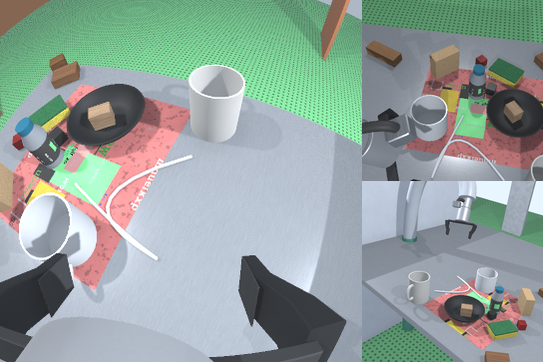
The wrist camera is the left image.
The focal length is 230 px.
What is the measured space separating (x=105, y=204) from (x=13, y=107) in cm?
202.2

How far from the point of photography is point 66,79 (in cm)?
47.3

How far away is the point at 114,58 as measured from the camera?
1.712 m

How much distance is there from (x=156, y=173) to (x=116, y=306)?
0.688 feet

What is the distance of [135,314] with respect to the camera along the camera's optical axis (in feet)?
0.869

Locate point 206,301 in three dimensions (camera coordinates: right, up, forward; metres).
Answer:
(0.034, -0.159, 0.268)

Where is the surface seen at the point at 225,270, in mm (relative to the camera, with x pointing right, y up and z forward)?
(59, -120, 285)

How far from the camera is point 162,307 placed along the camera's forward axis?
26.8cm

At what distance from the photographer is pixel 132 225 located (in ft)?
1.053

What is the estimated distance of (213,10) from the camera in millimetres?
2090

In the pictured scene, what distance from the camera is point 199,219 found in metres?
0.319

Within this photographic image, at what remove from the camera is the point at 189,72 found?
60.54 inches

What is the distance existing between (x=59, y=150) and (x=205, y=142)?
0.263 m

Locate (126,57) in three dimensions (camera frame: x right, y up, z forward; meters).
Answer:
(-0.465, 1.057, 1.700)

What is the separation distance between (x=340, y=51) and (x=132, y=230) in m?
2.711

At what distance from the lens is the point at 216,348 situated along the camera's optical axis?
0.238 metres

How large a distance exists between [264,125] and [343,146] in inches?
6.64
